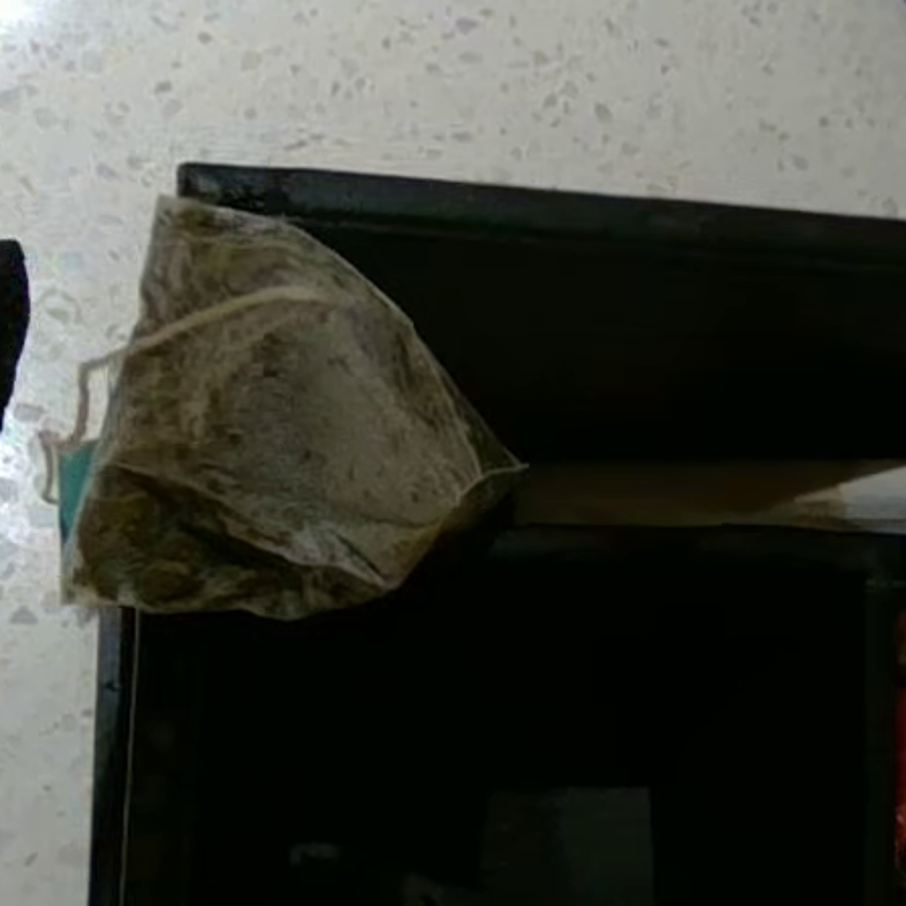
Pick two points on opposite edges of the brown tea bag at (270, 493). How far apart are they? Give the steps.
Physical size ~ 3.5 cm
Edge pixels: (219, 611), (366, 277)
Size in pixels = sqrt((366 - 219)**2 + (611 - 277)**2) = 365 px
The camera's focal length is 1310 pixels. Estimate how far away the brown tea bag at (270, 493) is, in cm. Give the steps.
Depth = focal length * physical size / size in pixels = 1310 * 3.5 / 365 = 12.6 cm
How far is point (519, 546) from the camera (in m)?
0.140
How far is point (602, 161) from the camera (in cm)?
25.7
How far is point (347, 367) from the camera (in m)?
0.120
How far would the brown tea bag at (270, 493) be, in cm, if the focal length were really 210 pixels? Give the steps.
Depth = focal length * physical size / size in pixels = 210 * 3.5 / 365 = 2.0 cm
